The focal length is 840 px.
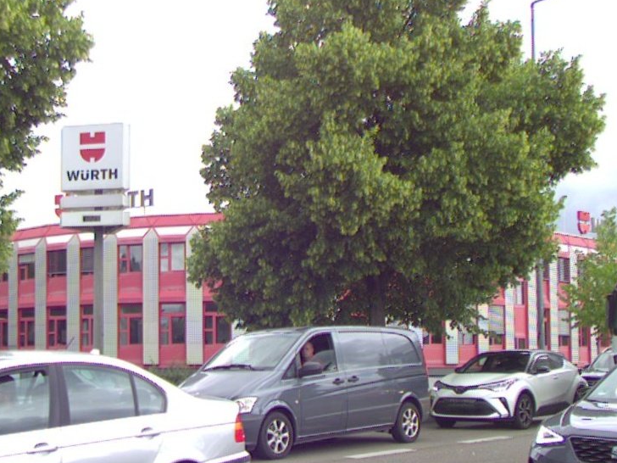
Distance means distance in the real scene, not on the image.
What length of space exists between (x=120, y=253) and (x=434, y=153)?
25.6 meters

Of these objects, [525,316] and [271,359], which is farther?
[525,316]

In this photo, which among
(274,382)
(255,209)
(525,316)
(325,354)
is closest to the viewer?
(274,382)

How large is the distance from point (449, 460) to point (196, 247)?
11454 millimetres

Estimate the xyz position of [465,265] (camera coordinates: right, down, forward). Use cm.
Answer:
(385, 89, 2258)

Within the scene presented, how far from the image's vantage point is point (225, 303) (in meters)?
22.2

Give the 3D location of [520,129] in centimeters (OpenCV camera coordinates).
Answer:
(403, -187, 1812)

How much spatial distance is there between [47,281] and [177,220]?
761 cm

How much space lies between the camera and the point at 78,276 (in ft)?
133

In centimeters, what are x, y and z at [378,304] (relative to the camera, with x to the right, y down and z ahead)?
(166, 174, 2161)

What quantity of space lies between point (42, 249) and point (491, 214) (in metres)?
28.2

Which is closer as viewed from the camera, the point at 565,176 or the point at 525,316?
the point at 565,176

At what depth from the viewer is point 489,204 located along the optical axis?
18.8m

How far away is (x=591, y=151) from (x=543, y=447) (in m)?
14.9

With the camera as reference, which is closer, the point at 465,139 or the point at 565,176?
the point at 465,139

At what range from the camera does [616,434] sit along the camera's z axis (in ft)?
22.3

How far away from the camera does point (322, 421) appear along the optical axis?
12.2 meters

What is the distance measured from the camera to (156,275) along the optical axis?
3969 centimetres

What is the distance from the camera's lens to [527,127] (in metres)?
21.4

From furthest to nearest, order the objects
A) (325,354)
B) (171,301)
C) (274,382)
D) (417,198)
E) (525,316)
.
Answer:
(525,316), (171,301), (417,198), (325,354), (274,382)

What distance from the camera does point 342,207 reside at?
17.2 metres

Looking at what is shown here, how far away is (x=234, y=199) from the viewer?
1963cm

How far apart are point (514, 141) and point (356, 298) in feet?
17.5
